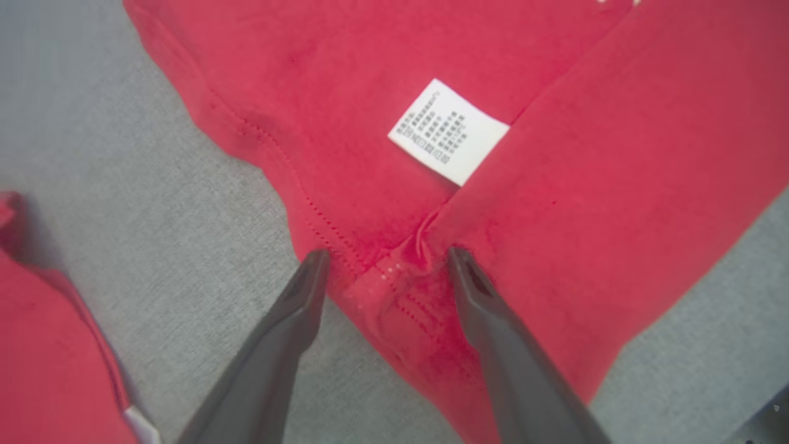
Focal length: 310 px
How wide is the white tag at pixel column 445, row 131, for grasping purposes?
about 3.4 cm
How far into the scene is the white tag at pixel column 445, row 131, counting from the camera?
about 11.3 cm
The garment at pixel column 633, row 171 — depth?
about 11.0 cm
